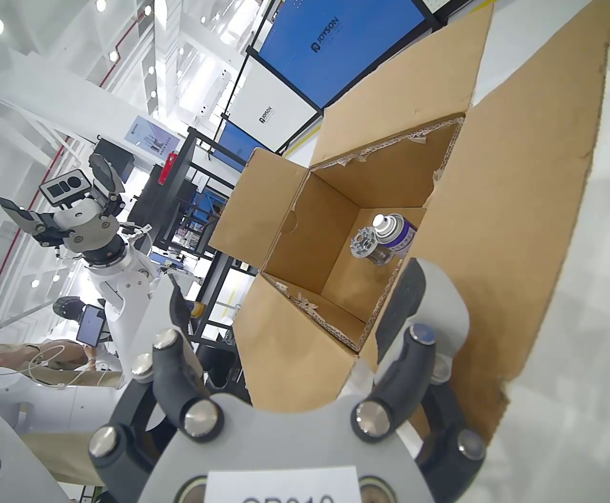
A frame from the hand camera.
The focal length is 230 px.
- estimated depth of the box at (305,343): 257 mm
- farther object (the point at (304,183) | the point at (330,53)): the point at (330,53)
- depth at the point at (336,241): 527 mm
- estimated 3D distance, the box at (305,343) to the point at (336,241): 309 mm
